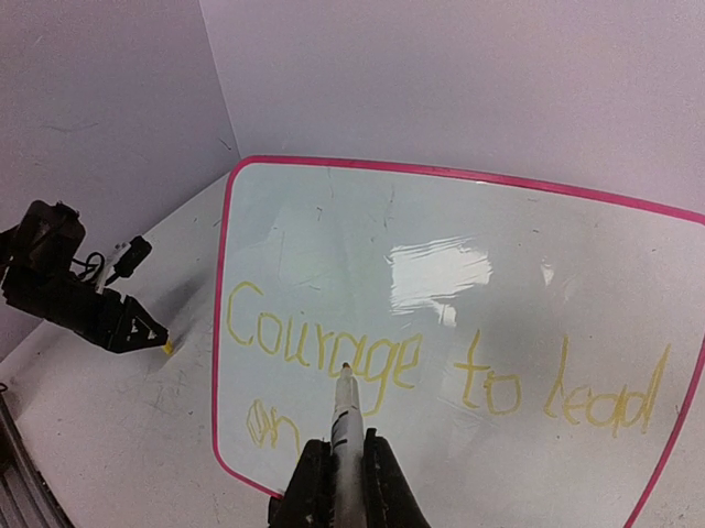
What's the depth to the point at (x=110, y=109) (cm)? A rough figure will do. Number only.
61

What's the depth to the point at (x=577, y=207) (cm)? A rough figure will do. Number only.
18

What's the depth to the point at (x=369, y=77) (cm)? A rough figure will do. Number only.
62

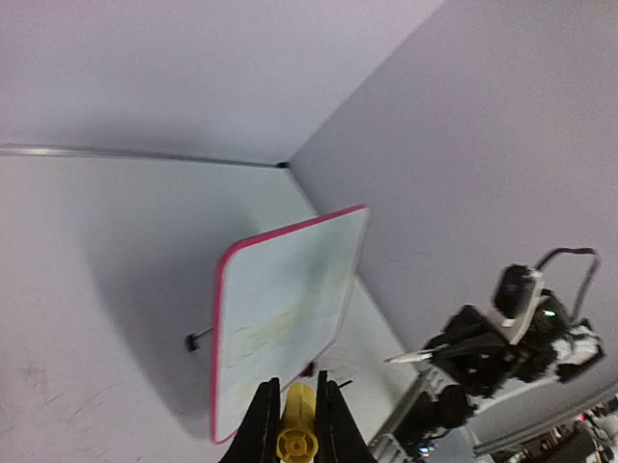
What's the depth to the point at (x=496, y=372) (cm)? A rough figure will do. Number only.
29

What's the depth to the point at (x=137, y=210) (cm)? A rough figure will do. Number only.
56

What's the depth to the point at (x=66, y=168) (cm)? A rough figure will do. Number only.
49

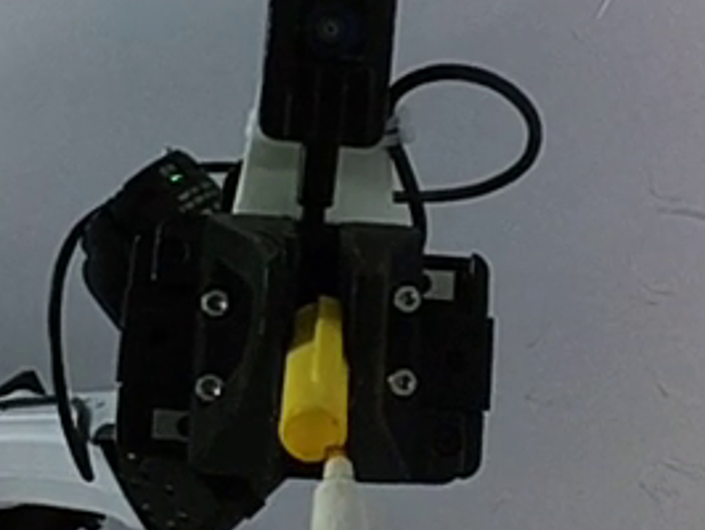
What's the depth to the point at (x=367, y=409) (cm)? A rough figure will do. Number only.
21

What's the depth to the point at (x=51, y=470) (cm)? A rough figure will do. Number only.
44

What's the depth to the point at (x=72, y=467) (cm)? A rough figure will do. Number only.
43

